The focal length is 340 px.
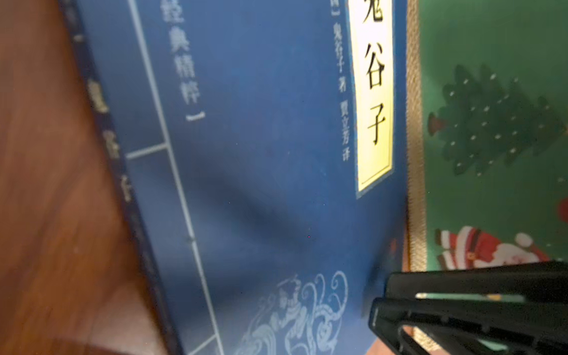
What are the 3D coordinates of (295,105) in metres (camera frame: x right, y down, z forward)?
(0.004, -0.021, 0.110)

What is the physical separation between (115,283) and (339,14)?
0.345ft

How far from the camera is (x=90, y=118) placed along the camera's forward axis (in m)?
0.071

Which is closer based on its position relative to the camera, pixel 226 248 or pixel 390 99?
pixel 226 248

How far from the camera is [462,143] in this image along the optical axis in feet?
0.586

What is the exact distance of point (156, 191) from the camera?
79mm

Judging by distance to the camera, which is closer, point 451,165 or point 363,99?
point 363,99

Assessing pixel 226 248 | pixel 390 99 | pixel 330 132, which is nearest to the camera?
pixel 226 248

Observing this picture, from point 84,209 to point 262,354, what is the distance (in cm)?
7.2

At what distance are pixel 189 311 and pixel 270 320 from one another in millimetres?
33

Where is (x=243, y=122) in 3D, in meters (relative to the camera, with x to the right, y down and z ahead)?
(-0.011, -0.014, 0.095)

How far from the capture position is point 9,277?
0.210ft

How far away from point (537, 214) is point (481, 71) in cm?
7.2

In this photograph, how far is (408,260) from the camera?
21.4cm

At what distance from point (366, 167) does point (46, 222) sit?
11.6 cm

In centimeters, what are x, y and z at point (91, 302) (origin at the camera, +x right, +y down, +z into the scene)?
(-4.2, 2.6, 7.5)

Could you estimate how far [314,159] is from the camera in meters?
0.121

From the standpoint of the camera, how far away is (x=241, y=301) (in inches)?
4.04

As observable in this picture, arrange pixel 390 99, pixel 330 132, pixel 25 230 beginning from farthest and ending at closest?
pixel 390 99, pixel 330 132, pixel 25 230

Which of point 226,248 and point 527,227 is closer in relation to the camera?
point 226,248

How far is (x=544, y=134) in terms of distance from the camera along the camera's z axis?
6.05 inches

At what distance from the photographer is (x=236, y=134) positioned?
9.4cm

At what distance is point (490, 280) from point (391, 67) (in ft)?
0.320
